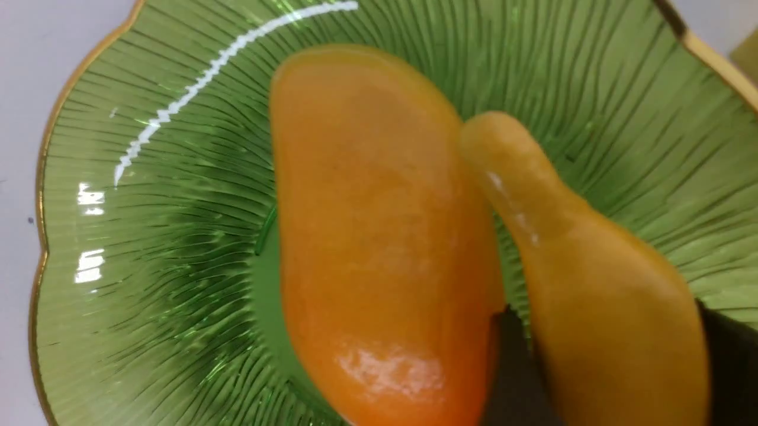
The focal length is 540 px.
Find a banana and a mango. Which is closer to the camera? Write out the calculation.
Banana: at (593, 296), depth ≈ 10.0 cm
Mango: at (379, 236), depth ≈ 13.5 cm
Comparison: 10.0 < 13.5
Closer to the camera: banana
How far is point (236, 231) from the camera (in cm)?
21.5
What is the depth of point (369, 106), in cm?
14.0
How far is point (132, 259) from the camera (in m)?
0.213
